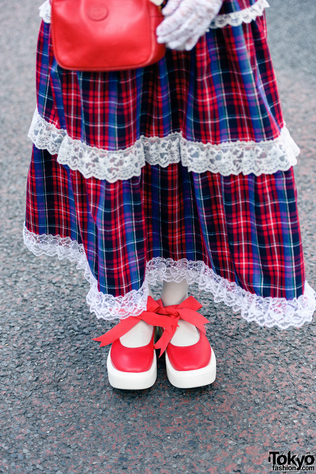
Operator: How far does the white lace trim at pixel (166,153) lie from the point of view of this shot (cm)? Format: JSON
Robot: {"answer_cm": 146.0}
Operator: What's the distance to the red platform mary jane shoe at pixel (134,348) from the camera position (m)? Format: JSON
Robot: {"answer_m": 1.636}
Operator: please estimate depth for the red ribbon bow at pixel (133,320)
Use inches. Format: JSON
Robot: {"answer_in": 64.1}
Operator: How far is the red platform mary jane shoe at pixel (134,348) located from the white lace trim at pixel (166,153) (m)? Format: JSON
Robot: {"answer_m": 0.433}
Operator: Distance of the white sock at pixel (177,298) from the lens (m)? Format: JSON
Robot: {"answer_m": 1.674}
